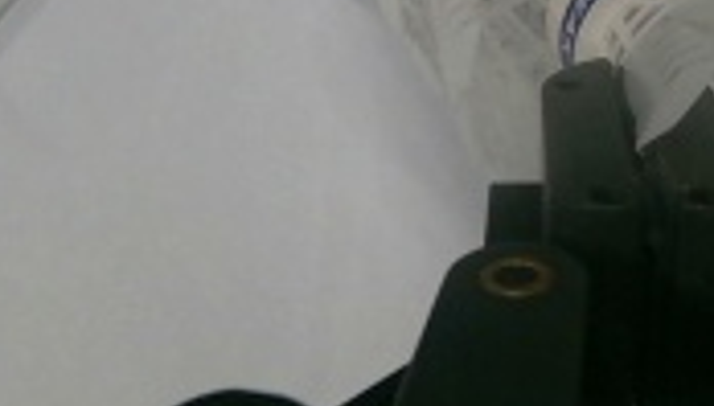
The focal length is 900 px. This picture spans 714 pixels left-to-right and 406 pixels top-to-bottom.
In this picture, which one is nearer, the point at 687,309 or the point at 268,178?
the point at 687,309

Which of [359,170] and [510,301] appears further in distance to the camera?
[359,170]

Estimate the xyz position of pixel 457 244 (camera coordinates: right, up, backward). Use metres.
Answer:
(0.018, -0.007, -0.161)

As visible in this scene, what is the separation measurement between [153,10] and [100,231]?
52mm

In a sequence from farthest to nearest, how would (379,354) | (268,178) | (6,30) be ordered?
(6,30) → (268,178) → (379,354)

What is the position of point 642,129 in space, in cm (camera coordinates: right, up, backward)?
(3.1, 0.8, -9.2)

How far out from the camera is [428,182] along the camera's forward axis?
16.7cm

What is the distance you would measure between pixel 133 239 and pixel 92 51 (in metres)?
0.051

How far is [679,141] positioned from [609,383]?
25 millimetres

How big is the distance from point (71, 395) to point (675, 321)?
148 millimetres

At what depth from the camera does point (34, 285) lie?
0.209 metres

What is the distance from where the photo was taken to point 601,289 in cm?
7.9

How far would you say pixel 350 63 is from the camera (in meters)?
0.184

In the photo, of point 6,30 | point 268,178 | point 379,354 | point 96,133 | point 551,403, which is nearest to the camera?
point 551,403

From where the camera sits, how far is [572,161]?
84 millimetres

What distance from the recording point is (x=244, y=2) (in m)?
0.203

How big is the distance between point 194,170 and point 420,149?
0.052 meters

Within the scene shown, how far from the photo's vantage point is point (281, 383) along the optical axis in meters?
0.172

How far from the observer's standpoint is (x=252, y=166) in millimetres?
189

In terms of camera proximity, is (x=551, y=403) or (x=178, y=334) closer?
(x=551, y=403)

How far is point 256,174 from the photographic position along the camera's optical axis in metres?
0.188

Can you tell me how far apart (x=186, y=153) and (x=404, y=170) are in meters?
0.052

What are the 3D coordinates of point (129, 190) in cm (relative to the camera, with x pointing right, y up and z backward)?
(-4.7, 0.3, -20.4)
